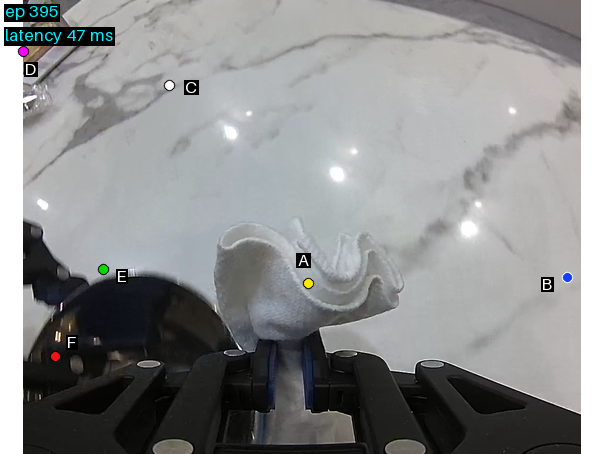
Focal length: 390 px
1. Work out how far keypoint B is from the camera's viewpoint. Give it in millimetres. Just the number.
217
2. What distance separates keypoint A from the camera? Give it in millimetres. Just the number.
105
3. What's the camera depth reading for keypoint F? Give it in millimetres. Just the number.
153
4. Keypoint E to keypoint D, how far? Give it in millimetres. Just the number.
453
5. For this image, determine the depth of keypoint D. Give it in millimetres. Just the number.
456
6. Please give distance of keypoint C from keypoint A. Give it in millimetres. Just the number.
341
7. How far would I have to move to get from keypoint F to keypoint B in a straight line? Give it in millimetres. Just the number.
300
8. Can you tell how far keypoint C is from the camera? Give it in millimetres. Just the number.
373
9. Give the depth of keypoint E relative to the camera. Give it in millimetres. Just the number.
270
